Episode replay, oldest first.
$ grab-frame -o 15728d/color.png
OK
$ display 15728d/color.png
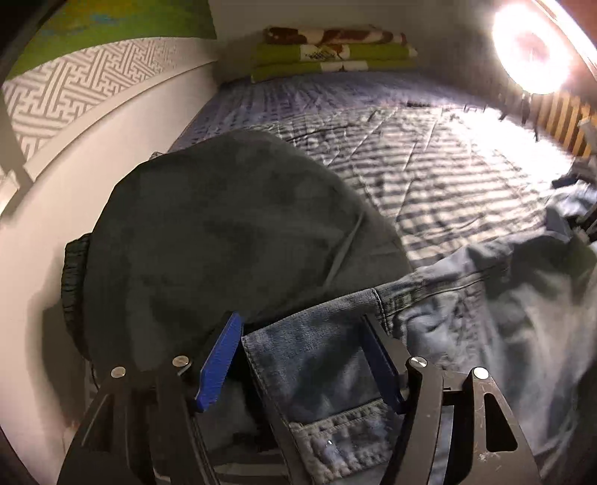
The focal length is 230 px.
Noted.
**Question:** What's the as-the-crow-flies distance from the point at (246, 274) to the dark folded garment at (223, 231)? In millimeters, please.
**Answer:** 38

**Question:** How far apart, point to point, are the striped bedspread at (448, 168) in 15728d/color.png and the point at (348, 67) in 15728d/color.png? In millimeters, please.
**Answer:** 926

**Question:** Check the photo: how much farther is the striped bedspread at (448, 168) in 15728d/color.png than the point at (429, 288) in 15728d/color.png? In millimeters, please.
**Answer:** 162

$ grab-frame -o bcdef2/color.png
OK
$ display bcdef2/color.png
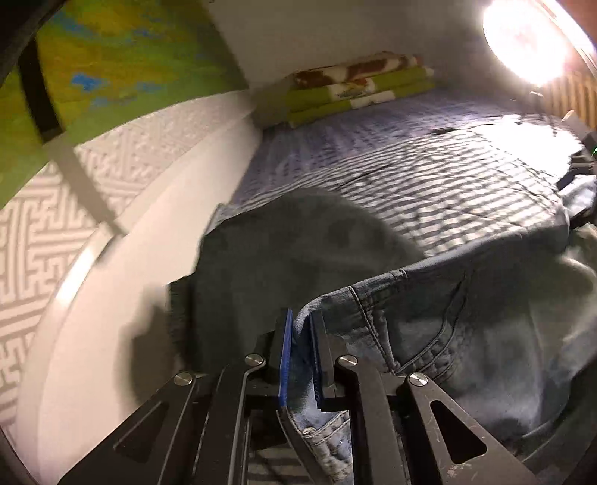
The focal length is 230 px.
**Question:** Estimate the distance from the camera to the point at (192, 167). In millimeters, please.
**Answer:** 526

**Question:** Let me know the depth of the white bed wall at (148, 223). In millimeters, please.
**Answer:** 358

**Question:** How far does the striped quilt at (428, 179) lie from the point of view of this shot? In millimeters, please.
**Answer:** 374

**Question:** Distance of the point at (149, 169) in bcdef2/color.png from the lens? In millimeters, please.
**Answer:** 334

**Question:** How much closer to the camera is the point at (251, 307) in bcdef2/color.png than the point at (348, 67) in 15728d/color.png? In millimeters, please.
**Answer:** 611

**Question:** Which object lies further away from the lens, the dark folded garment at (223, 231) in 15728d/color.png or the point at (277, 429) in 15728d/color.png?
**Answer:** dark folded garment at (223, 231) in 15728d/color.png

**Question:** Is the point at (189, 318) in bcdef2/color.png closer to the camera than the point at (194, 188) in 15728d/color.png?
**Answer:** No

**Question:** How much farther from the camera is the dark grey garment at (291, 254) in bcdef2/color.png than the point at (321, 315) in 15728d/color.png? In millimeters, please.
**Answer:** 127

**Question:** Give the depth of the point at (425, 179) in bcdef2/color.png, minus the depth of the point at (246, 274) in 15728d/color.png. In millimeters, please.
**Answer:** 244

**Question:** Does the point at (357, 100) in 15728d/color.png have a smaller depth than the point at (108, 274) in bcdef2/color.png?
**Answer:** No

